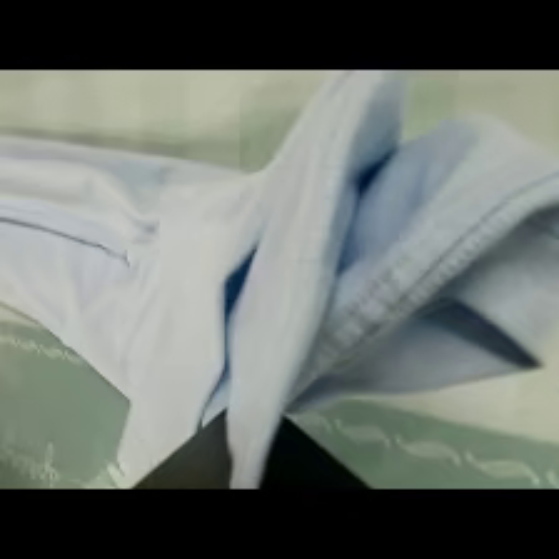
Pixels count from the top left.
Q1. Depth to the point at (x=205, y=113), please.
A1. 32.6 cm

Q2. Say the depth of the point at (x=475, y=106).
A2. 23.4 cm

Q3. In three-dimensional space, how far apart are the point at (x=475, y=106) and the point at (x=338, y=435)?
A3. 17.6 cm

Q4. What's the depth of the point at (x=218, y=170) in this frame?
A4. 32.4 cm

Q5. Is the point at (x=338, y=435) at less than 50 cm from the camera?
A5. Yes

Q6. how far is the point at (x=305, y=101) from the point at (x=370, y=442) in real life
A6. 17.8 cm

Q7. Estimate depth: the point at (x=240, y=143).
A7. 31.4 cm

